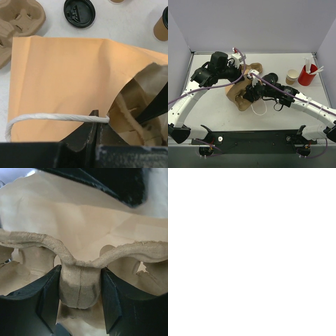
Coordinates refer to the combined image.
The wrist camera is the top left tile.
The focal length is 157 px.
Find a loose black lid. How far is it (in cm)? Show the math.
Position in the image: (79, 8)
Opposite edges: (64, 13), (95, 13)
Apparent size = 95 - 64 = 31 px
Physical size ≈ 9.0 cm
Depth = focal length · physical size / apparent size = 157 · 9.0 / 31 = 45.6 cm
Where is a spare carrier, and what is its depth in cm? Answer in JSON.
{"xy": [5, 20], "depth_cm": 39.2}
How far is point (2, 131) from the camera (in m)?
0.40
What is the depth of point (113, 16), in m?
0.50
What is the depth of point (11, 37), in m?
0.38
